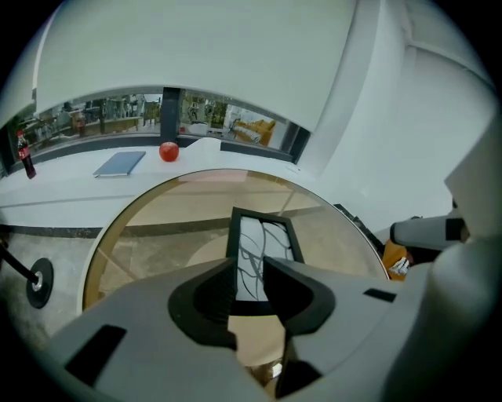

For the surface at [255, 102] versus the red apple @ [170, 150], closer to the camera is the red apple @ [170, 150].
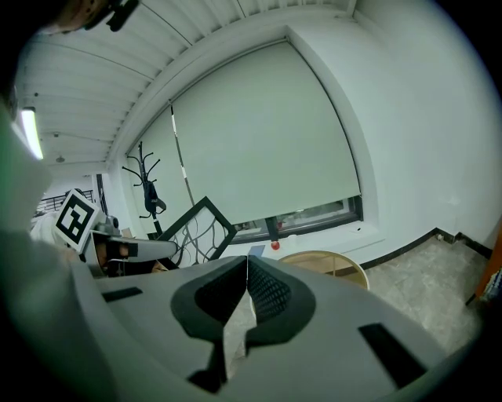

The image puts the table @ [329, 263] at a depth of 25.6 inches.
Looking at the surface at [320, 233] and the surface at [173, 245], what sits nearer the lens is the surface at [173, 245].
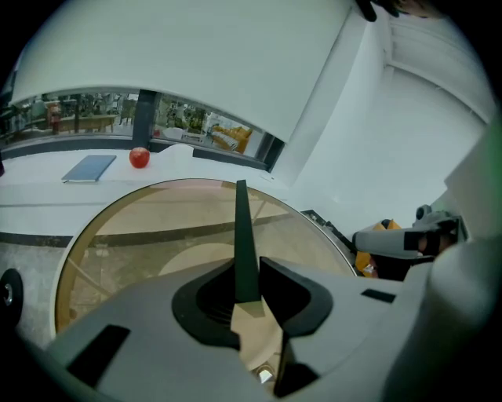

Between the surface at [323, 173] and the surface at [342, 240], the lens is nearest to the surface at [323, 173].
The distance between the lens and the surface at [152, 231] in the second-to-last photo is 72.3 inches.
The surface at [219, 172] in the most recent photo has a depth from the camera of 23.4 inches.
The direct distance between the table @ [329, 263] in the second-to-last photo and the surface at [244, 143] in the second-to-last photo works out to 46.5 inches.
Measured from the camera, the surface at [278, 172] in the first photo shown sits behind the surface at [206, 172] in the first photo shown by 13.6 inches.
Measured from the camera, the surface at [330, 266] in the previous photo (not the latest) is 25.6 inches away.
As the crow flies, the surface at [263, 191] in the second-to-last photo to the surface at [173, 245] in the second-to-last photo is 36.9 inches.
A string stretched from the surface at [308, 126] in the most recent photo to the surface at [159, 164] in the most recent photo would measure 35.9 inches.
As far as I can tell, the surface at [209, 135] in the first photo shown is 27.1 inches from the camera.
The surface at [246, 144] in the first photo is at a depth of 29.1 inches.
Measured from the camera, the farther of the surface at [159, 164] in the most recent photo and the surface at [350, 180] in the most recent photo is the surface at [350, 180] in the most recent photo.
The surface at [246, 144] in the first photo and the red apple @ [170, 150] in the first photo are 19.3 inches apart.
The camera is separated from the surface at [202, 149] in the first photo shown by 16.8 inches.
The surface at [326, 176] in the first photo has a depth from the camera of 31.3 inches.
